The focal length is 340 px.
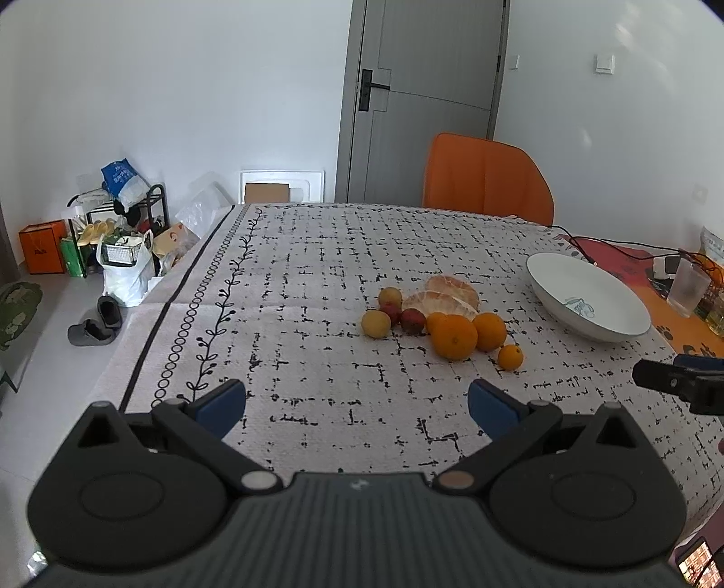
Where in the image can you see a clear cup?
(688, 287)

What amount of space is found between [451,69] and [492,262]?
1590mm

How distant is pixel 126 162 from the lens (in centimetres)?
146.4

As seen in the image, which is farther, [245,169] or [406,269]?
[245,169]

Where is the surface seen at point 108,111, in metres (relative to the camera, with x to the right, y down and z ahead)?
(-1.445, -1.097, 1.301)

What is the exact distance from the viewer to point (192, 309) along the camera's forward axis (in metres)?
0.324

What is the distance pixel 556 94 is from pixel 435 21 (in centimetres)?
77.2

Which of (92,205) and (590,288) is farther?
(92,205)

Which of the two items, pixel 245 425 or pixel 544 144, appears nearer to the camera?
pixel 245 425

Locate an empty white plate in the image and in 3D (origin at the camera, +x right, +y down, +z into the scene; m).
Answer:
[602,289], at (0.380, -0.019, 0.426)

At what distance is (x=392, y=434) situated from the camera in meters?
0.230

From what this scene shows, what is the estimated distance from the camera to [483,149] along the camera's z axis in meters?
0.920

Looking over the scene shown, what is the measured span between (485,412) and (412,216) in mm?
545

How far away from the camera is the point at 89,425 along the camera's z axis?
6.4 centimetres

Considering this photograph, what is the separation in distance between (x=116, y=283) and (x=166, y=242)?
35.1 centimetres

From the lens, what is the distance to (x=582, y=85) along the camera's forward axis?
0.933m

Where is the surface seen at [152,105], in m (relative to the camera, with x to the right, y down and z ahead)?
(-1.138, -1.086, 1.362)

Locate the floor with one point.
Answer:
(60, 305)

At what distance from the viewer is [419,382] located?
276 mm

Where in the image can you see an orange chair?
(487,179)

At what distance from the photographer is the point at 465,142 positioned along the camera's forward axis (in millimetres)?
888
